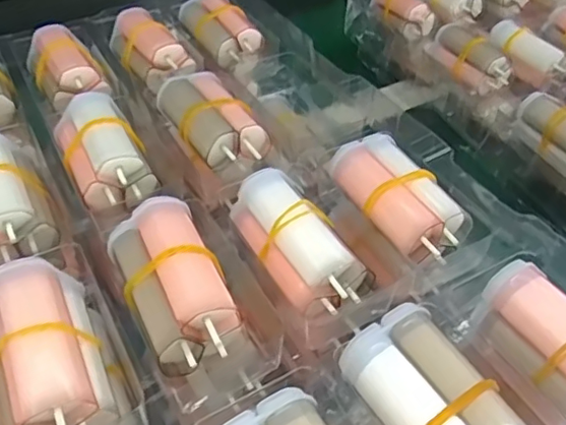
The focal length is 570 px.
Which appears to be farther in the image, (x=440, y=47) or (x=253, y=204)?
(x=440, y=47)

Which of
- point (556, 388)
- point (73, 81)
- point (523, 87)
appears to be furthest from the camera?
point (523, 87)

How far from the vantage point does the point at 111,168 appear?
0.873 ft

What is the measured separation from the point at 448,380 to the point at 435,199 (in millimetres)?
87

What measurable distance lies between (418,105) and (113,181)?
29.3cm

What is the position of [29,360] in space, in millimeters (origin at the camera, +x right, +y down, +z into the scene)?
(-80, 47, 186)

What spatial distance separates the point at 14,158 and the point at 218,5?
0.567 feet

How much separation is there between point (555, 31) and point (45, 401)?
1.485 ft

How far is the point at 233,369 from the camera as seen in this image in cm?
23.3

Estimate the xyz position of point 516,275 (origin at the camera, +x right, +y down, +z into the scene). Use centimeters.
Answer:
(8.8, 2.3, 20.8)

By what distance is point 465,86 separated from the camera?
16.52 inches

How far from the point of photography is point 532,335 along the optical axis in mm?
197

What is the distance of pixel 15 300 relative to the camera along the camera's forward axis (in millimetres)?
204

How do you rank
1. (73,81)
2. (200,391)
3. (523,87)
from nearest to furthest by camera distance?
(200,391) → (73,81) → (523,87)

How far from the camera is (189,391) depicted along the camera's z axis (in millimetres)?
229

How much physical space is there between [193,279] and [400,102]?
335mm

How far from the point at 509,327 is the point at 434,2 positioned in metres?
0.373

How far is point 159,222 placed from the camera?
23.1cm

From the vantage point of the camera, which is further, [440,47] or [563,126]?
[440,47]

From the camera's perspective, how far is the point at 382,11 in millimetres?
499

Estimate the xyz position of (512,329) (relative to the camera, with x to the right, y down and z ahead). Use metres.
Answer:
(0.084, 0.043, 0.203)

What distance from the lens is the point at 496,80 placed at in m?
0.409

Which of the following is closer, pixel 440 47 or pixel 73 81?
pixel 73 81
